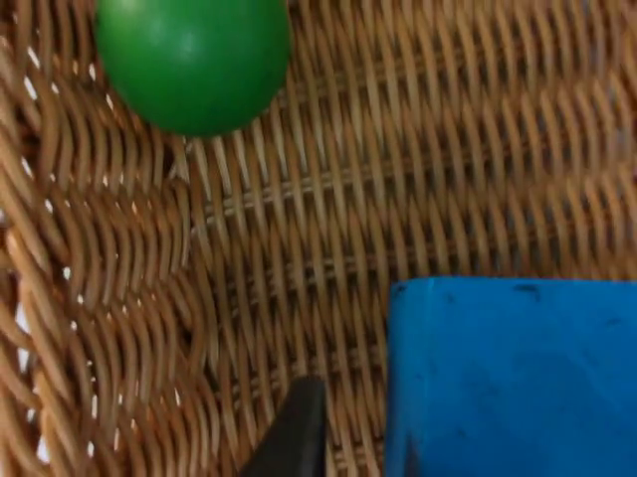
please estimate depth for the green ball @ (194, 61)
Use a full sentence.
The estimated depth of the green ball @ (194, 61) from the camera is 129 mm.
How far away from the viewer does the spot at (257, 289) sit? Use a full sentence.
From the lens, the spot at (257, 289) is about 163 mm away.
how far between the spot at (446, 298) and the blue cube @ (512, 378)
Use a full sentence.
The blue cube @ (512, 378) lies at a distance from the spot at (446, 298) of about 19 mm.
